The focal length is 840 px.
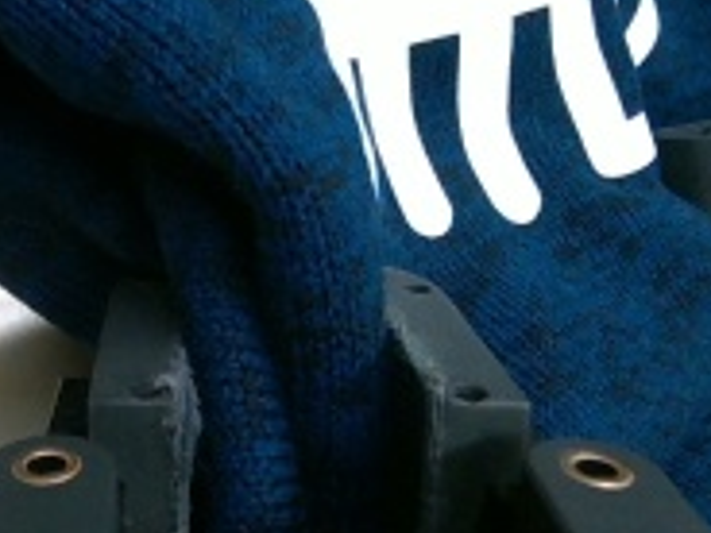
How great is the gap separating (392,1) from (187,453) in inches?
3.40

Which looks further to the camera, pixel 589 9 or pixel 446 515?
pixel 589 9

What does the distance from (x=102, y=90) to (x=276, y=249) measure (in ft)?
0.074

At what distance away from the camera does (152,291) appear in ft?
0.316

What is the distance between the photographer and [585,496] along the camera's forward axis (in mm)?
71

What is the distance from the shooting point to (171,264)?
0.088m

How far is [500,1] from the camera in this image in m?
0.167

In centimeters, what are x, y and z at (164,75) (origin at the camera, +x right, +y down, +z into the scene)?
(-1.8, -1.8, 7.6)

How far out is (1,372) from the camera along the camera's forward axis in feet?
0.534

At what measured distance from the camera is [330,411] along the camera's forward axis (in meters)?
0.086

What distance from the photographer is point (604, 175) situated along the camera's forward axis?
18.7 centimetres

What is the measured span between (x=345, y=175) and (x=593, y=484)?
3.6cm

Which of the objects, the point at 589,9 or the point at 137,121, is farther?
the point at 589,9

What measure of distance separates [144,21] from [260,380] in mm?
37

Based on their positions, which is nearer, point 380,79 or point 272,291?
point 272,291

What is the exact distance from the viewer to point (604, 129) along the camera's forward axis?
188mm

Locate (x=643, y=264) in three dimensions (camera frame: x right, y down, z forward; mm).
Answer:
(56, 0, 181)

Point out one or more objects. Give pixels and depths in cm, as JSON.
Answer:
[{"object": "sweater", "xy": [542, 299], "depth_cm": 15.9}]
